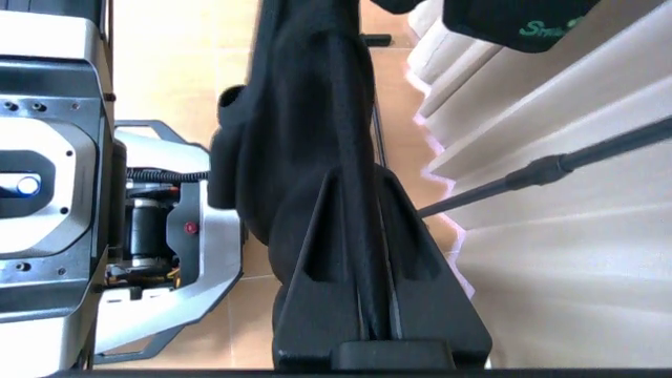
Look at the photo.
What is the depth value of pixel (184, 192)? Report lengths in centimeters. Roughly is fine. ~87 centimeters.
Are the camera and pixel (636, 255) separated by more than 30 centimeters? Yes.
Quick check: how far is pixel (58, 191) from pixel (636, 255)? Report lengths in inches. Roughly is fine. ~36 inches.
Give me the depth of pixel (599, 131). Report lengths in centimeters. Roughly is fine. ~67 centimeters.
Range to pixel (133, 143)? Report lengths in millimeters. ~874 millimeters.
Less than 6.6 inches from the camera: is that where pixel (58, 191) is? No.
